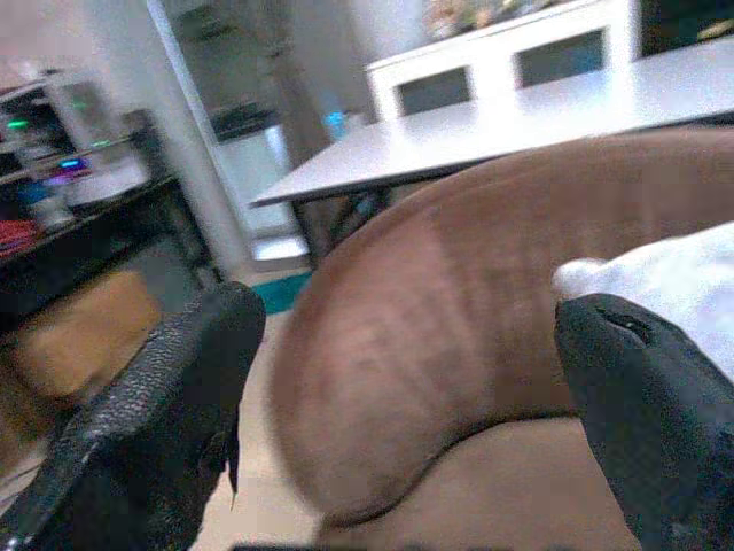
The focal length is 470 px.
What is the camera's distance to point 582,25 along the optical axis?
1.175m

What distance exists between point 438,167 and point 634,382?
30.37 inches

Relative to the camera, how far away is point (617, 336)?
0.079 m

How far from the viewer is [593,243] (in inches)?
24.32

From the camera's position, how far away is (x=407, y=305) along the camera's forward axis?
64.7 cm

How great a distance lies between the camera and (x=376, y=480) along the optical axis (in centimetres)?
60.7

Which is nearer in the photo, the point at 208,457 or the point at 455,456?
the point at 208,457

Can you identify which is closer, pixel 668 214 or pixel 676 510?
pixel 676 510

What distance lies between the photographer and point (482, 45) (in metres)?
1.258

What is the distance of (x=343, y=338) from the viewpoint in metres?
0.608

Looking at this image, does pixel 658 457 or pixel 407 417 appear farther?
pixel 407 417

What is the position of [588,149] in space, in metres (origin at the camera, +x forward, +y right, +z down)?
(0.652, 0.303, -0.176)

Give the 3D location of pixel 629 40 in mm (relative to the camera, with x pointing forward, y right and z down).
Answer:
(1163, 641, -587)

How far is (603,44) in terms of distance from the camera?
1.182 metres

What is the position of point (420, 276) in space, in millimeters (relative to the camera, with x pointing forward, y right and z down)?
(660, 68, 1)

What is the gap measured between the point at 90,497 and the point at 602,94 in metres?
1.080

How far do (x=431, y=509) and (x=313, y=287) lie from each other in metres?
0.333

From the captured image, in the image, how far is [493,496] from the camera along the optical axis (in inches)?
23.40

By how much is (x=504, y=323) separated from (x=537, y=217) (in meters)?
0.153

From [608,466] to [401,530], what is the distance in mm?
584

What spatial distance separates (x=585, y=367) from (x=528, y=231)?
59.0 centimetres
